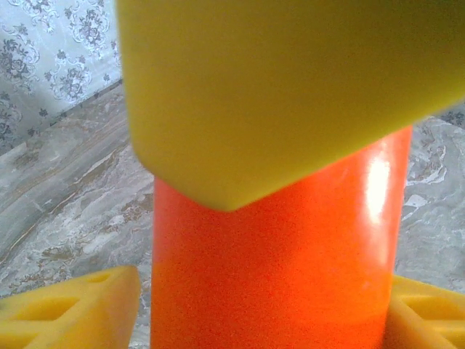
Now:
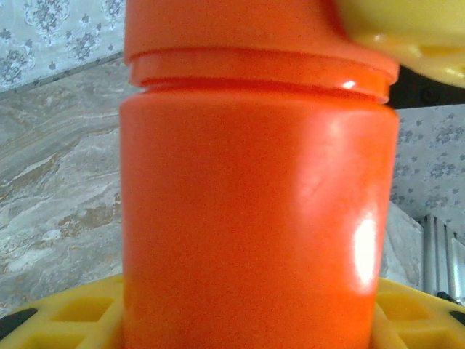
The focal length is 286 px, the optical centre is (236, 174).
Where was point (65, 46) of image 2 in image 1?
[113, 56]
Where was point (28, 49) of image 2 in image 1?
[83, 65]
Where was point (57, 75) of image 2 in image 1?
[113, 86]
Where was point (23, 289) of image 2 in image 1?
[96, 268]
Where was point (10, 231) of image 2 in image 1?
[83, 219]
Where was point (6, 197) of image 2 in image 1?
[78, 192]
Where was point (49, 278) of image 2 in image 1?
[116, 258]
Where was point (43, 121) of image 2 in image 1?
[103, 124]
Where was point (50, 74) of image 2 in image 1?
[106, 85]
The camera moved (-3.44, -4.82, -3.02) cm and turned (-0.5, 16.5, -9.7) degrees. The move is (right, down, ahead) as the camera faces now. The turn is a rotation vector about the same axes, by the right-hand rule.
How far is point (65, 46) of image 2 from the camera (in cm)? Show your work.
Same point in image 1: (113, 56)
Lens distortion: small
With the camera's turn undone = (113, 56) rotated by (0.5, -16.5, 9.7) degrees = (26, 1)
Shift in y = 1 - 46 = -45 px
Pixels from centre = 1 - 174 = -173 px
Depth = (focal length · move down - pixels from centre · move ahead) / shift = (286 · (-4.82) - (-173) · (-3.02)) / (-45) = (-1378.52 - 522.46) / (-45) = -1900.98 / (-45) = 42.2 cm
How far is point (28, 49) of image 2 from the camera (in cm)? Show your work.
Same point in image 1: (83, 65)
Lens distortion: small
With the camera's turn undone = (83, 65) rotated by (0.5, -16.5, 9.7) degrees = (-18, -1)
Shift in y = -1 - 49 = -50 px
Pixels from centre = -1 - 174 = -175 px
Depth = (focal length · move down - pixels from centre · move ahead) / shift = (286 · (-4.82) - (-175) · (-3.02)) / (-50) = (-1378.52 - 528.5) / (-50) = -1907.02 / (-50) = 38.1 cm
